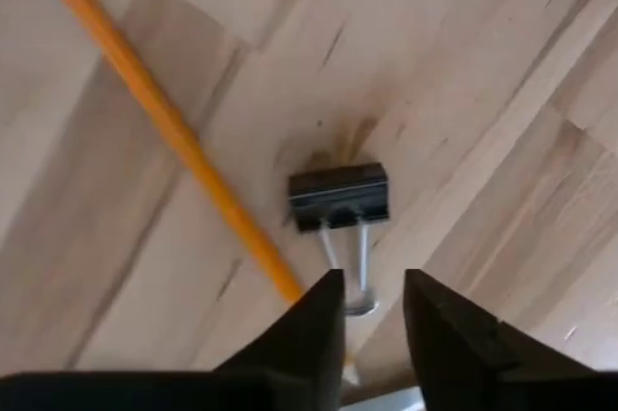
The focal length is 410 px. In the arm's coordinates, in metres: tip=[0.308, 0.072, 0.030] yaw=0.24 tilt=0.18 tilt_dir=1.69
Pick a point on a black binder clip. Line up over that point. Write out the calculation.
Black binder clip: at (337, 195)
Going straight down, the gripper lands at: (368, 247)
Offset right in the picture ≈ -0.012 m
Offset up in the picture ≈ 0.019 m
Picture right, in the arm's axes = (cos(yaw), sin(yaw)) = (cos(0.24), sin(0.24)) = (0.971, 0.238)
Picture up, in the arm's axes = (-sin(yaw), cos(yaw)) = (-0.238, 0.971)
Move = offset right × picture right + offset up × picture up = -0.012 × (0.971, 0.238) + 0.019 × (-0.238, 0.971) = (-0.016, 0.016) m
New position = tip + move = (0.308, 0.072) + (-0.016, 0.016) = (0.292, 0.088) m
Length of the move = √((-0.016)² + 0.016²) = 0.023 m
Lined up already (within 0.02 m)? 0.023 ≥ 0.02, so no
